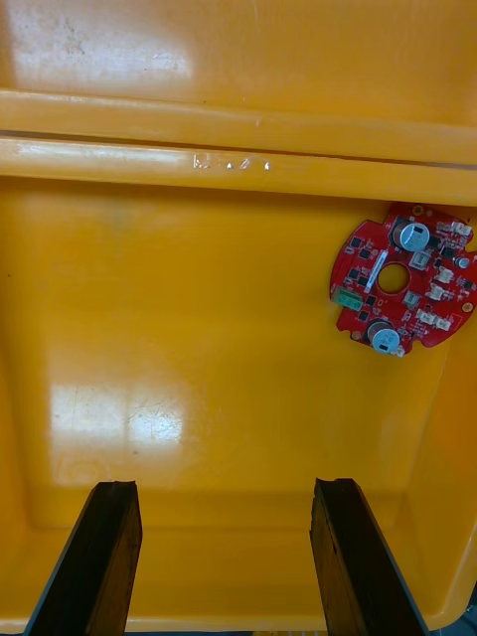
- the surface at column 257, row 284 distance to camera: 24.7 centimetres
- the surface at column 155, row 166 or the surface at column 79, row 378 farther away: the surface at column 79, row 378
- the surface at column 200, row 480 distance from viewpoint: 30.0 centimetres
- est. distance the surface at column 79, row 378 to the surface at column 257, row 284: 13.7 centimetres
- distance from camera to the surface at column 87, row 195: 22.3 centimetres
